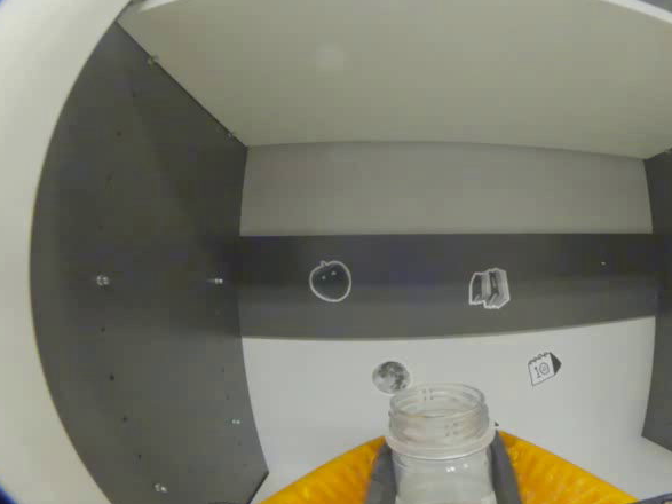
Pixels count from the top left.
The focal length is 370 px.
The depth of the spot at (x=175, y=101) is 25.8 cm.
In the real scene, the spot at (x=255, y=266) and the spot at (x=276, y=259) are separated by 2.6 cm, point to point.
In the comparison between the spot at (x=263, y=105) and the spot at (x=276, y=259), the closer to the camera is the spot at (x=263, y=105).
